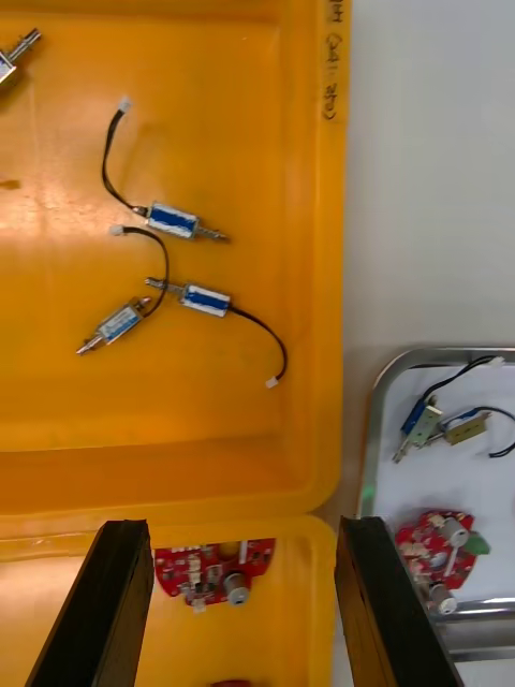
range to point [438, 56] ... 26.9 centimetres
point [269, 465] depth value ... 27.2 centimetres
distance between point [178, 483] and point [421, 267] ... 21.7 centimetres
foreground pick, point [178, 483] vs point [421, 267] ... point [178, 483]
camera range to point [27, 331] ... 27.3 centimetres
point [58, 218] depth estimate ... 26.2 centimetres
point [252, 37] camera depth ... 25.3 centimetres
